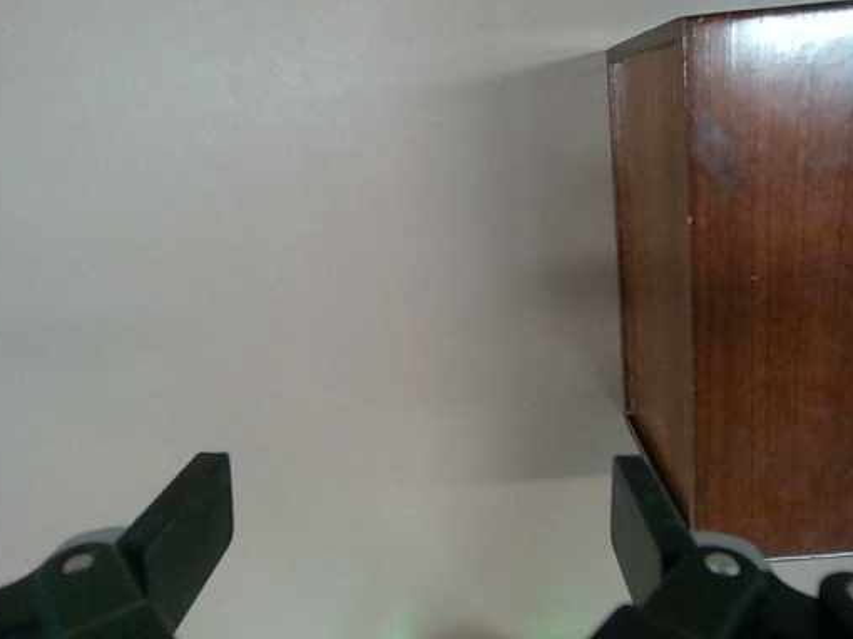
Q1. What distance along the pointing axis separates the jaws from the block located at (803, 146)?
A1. 21.0 centimeters.

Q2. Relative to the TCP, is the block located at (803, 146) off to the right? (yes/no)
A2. Yes.

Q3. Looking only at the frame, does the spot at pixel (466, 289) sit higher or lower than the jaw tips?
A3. Higher.

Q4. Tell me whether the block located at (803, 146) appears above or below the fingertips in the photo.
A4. Above.

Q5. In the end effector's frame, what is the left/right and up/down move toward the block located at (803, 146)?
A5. 20.3 centimeters to the right, then 10.0 centimeters up.

